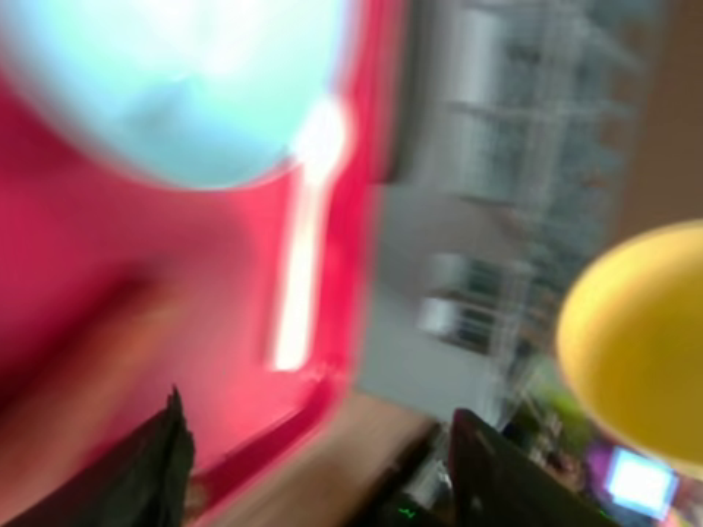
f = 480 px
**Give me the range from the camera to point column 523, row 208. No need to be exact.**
27 centimetres

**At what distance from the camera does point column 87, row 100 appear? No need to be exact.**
14 centimetres

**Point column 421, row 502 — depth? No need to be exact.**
47 centimetres

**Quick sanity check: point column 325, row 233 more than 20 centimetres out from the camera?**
Yes

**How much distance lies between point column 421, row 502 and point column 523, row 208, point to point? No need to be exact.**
33 centimetres

